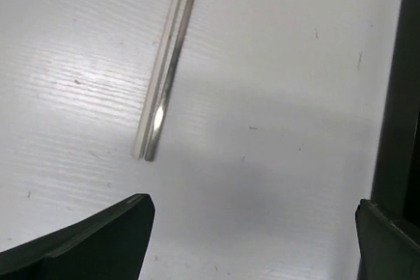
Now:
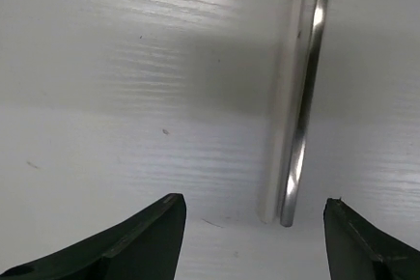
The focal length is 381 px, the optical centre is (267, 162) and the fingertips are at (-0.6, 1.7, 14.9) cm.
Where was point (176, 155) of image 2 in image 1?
[80, 100]
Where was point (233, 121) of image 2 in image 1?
[124, 82]
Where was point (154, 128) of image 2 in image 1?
[69, 78]
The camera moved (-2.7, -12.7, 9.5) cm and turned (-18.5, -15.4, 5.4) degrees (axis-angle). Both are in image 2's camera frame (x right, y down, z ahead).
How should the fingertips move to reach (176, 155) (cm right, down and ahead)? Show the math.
In image 1: (80, 100)
Lens distortion: small
Without the rotation = (80, 100) rotated by (18.5, 15.4, -5.4) degrees = (173, -12)
Disparity in y = -12 - 155 = -167 px
Pixels from centre = -12 - 162 = -174 px
Depth = (focal length × move down - pixels from centre × move ahead) / disparity = (381 × (-12.7) - (-174) × 9.5) / (-167) = (-4838.7 - (-1653)) / (-167) = -3185.7 / (-167) = 19.1 cm
Right of the camera = (x - centre x) × depth / focal length = (176 - 267) × 19.1 / 381 = -4.6 cm
Down from the camera = (y - centre y) × depth / focal length = (155 - 162) × 19.1 / 381 = -0.4 cm
Offset = (right, down, depth) - fingertips = (-4.6, -0.4, 19.1) - (-0.6, 1.7, 14.9) = (-4.0, -2.1, 4.2) cm
Between the fingers? no
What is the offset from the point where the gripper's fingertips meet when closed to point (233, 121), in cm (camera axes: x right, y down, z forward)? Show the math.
In image 1: (124, 82)
Lens distortion: small
Without the rotation = (124, 82) rotated by (18.5, 15.4, -5.4) degrees = (210, -40)
Disparity in y = -40 - 121 = -161 px
Pixels from centre = -40 - 162 = -202 px
Depth = (focal length × move down - pixels from centre × move ahead) / disparity = (381 × (-12.7) - (-202) × 9.5) / (-161) = (-4838.7 - (-1919)) / (-161) = -2919.7 / (-161) = 18.1 cm
Right of the camera = (x - centre x) × depth / focal length = (233 - 267) × 18.1 / 381 = -1.6 cm
Down from the camera = (y - centre y) × depth / focal length = (121 - 162) × 18.1 / 381 = -1.9 cm
Offset = (right, down, depth) - fingertips = (-1.6, -1.9, 18.1) - (-0.6, 1.7, 14.9) = (-1.0, -3.6, 3.2) cm
Between the fingers? no
